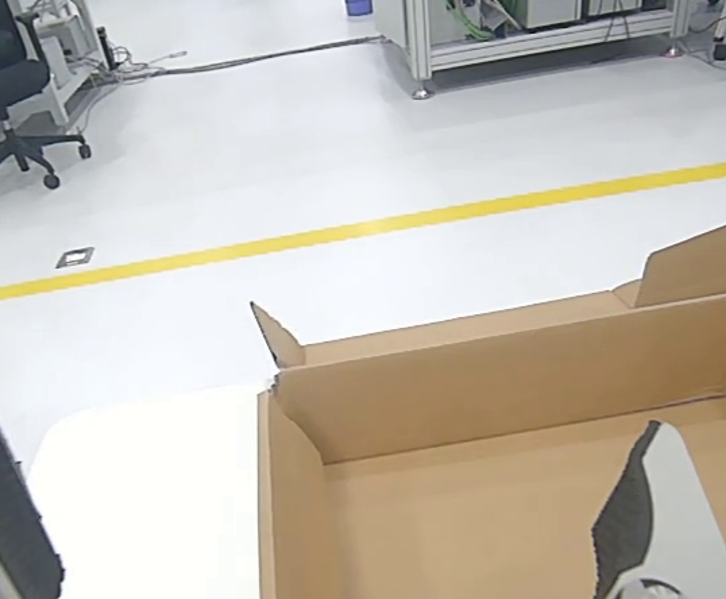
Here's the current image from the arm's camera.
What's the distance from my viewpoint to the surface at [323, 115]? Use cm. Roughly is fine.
Around 306 cm.
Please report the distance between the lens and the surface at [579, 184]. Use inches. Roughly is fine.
Around 88 in.
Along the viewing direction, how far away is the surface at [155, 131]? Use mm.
Around 3218 mm.
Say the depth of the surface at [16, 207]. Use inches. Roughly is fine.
Around 107 in.
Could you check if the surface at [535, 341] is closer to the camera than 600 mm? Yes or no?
Yes.
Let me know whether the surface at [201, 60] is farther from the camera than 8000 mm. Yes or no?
No.
